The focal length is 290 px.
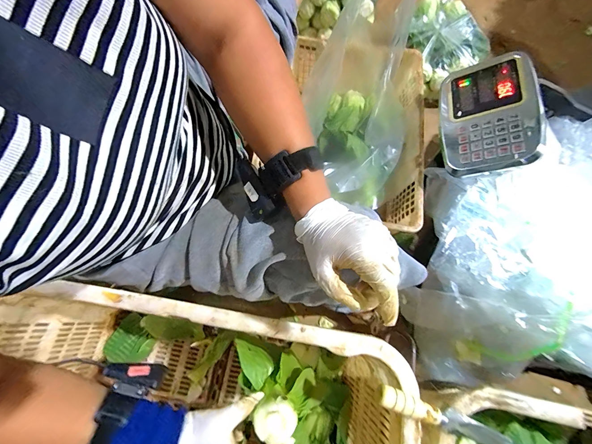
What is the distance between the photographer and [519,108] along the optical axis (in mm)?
487

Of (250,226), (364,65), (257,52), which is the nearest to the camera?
(257,52)

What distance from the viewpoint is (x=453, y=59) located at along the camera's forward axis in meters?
0.830

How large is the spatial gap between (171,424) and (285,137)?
358 millimetres

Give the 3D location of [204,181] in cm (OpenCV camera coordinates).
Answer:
(-11.9, -5.2, 37.2)

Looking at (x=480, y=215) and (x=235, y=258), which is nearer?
(x=235, y=258)

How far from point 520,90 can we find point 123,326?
100.0 centimetres

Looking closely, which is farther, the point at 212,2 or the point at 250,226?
the point at 250,226

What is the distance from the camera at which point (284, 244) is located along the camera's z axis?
34.7 centimetres

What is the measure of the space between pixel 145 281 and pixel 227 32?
0.333m

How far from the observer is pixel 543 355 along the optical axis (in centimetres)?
51.4

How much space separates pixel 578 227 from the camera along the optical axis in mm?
622

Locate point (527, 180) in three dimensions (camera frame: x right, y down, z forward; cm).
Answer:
(52.9, -9.5, 64.3)

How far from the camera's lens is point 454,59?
32.61 inches

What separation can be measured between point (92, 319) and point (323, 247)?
66.5 centimetres

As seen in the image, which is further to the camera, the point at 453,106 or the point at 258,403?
the point at 453,106

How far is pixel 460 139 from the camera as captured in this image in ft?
1.773

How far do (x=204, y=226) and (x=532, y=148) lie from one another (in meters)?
0.536

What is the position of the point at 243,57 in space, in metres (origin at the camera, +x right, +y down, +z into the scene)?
(-0.051, -0.159, 0.277)

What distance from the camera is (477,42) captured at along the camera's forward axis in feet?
2.743

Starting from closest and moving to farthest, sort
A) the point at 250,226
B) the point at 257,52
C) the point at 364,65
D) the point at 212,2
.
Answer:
the point at 212,2 < the point at 257,52 < the point at 250,226 < the point at 364,65

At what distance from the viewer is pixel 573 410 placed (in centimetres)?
36.3

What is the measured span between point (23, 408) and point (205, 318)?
0.622ft
